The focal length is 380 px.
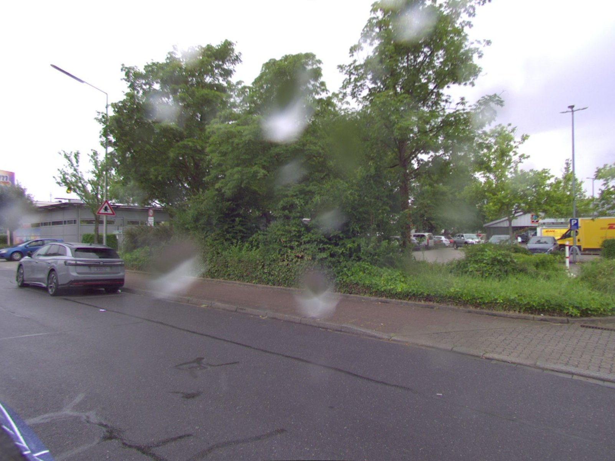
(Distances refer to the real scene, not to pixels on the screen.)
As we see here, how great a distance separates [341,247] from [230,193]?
16.2 ft

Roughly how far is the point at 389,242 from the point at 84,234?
133 feet

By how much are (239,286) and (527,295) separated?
8088 millimetres

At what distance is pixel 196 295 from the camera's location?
10819 millimetres

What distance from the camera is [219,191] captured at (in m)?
14.6

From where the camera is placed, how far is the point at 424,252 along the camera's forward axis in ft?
31.6

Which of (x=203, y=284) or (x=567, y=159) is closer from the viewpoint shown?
(x=203, y=284)

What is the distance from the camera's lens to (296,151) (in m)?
12.7

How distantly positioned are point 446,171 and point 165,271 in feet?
37.0

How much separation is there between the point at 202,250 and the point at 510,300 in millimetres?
10104

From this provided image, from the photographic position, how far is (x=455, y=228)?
6124 centimetres

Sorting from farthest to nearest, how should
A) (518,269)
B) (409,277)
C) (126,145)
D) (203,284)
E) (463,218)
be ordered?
(463,218), (126,145), (203,284), (409,277), (518,269)

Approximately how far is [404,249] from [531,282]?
3.31 meters

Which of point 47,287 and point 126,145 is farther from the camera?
point 126,145

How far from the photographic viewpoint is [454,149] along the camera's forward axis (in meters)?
10.7

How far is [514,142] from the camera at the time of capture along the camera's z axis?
25628 mm

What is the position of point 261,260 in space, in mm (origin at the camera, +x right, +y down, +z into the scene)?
(-1407, 904, 11793)

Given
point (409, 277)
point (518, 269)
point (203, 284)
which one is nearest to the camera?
point (518, 269)

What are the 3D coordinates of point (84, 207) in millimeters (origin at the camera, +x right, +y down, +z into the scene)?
(-23666, -2399, 41127)

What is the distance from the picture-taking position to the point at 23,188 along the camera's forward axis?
125 feet

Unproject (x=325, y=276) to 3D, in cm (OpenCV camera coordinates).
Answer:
(48, 119, 1024)

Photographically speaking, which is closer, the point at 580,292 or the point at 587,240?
the point at 580,292

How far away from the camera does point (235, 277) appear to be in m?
12.6
